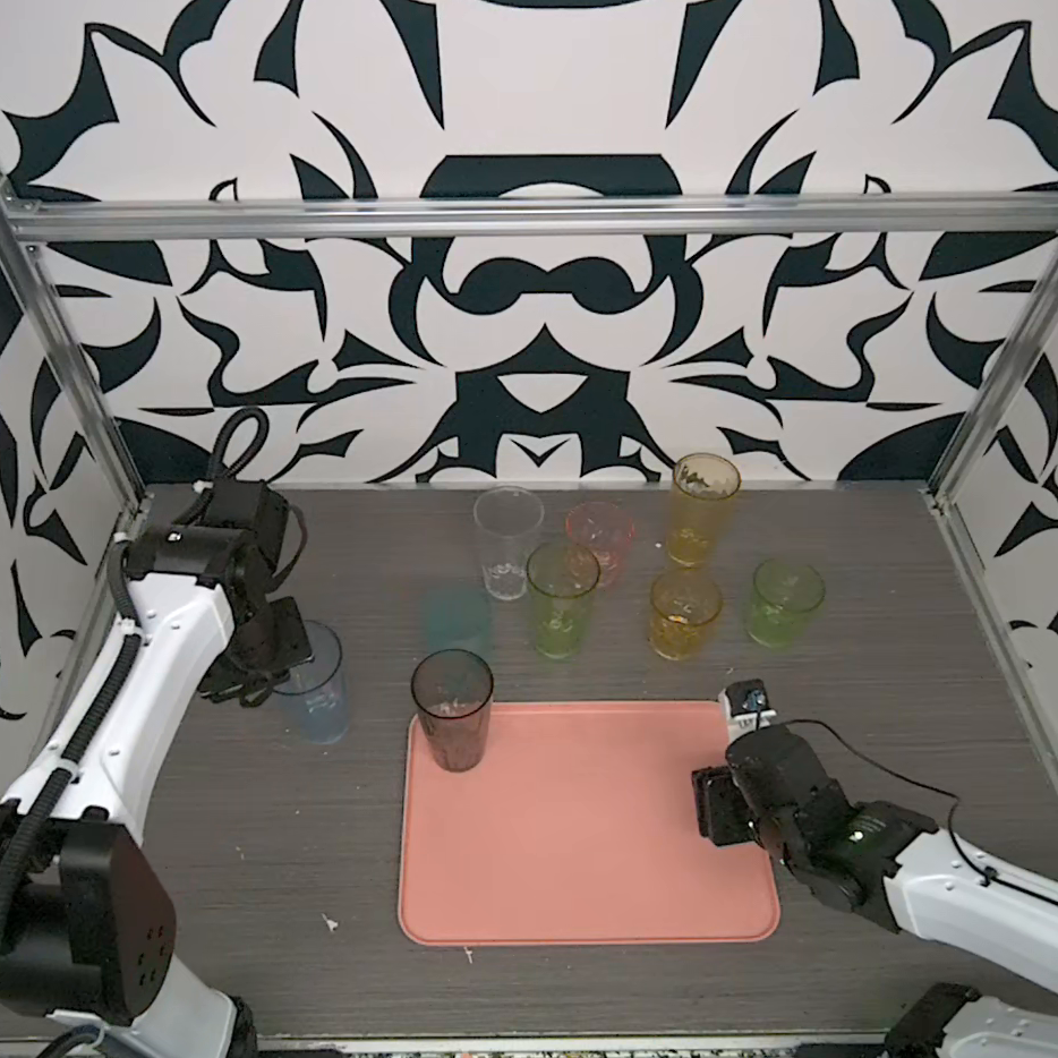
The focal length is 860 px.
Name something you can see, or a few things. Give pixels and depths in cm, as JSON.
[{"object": "clear glass", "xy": [508, 536], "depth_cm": 104.5}, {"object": "dark smoky glass", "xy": [453, 691], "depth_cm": 87.6}, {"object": "pink tray", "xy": [576, 824], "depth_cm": 93.6}, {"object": "pink glass", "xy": [607, 544], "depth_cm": 116.0}, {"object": "tall amber glass", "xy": [704, 491], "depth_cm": 113.6}, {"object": "short amber glass", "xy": [679, 597], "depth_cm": 101.2}]
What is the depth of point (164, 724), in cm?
51.9
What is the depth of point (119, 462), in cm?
121.5
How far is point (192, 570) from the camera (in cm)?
57.1
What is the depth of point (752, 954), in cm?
83.6
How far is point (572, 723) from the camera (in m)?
1.01
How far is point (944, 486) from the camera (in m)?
1.27
